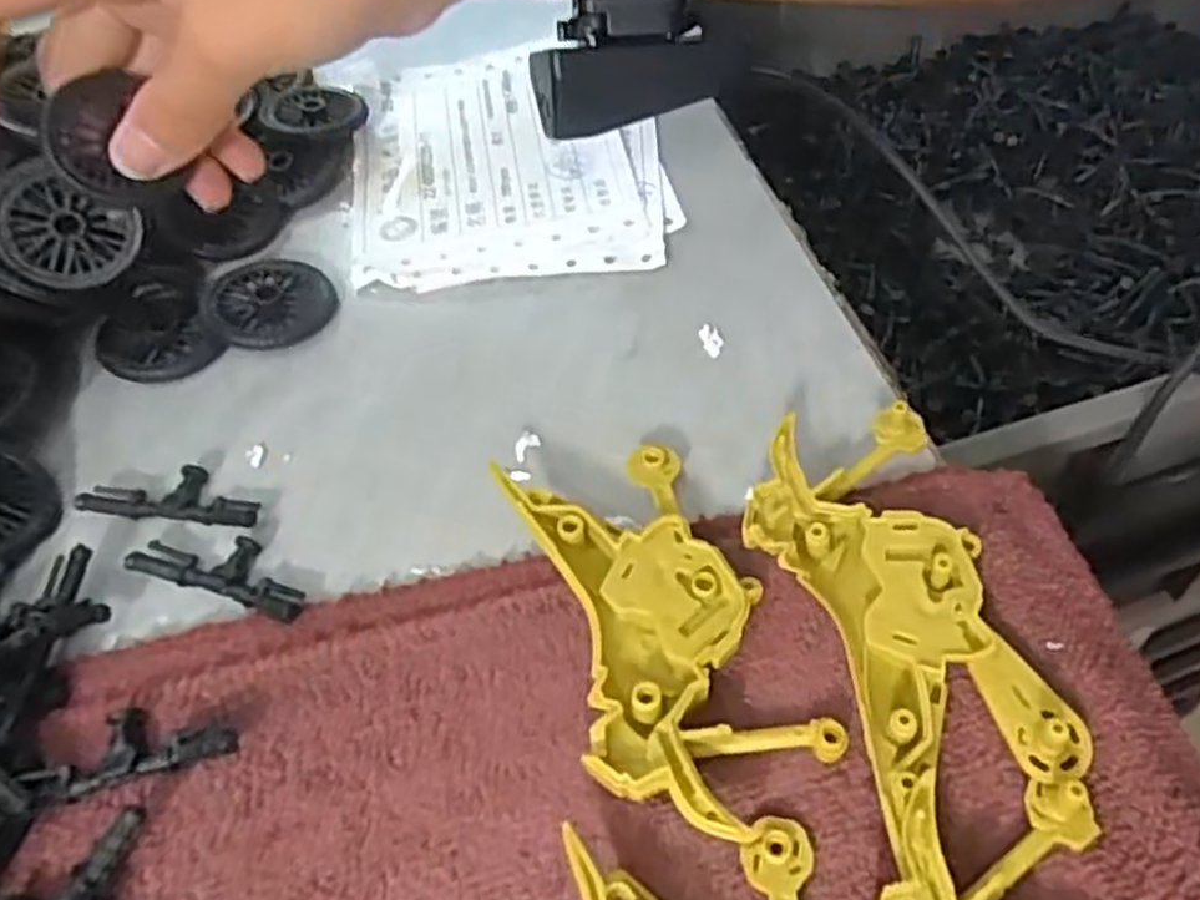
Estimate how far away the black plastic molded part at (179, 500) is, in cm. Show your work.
Endpoints: (77, 495), (261, 509)
Actual span ≈ 5.0 cm
Span in the image = √((261 - 77)² + (509 - 495)²) = 185 px
Focal length ≈ 940 px
Distance = focal length · actual span / span in the image = 940 · 5.0 / 185 = 25.4 cm
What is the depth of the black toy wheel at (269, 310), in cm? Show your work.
Endpoints: (200, 314), (338, 294)
Actual span ≈ 4.5 cm
Span in the image = √((338 - 200)² + (314 - 294)²) = 139 px
Distance = focal length · actual span / span in the image = 940 · 4.5 / 139 = 30.4 cm
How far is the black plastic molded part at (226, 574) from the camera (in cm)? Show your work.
Endpoints: (130, 552), (303, 611)
Actual span ≈ 4.7 cm
Span in the image = √((303 - 130)² + (611 - 552)²) = 183 px
Distance = focal length · actual span / span in the image = 940 · 4.7 / 183 = 24.1 cm
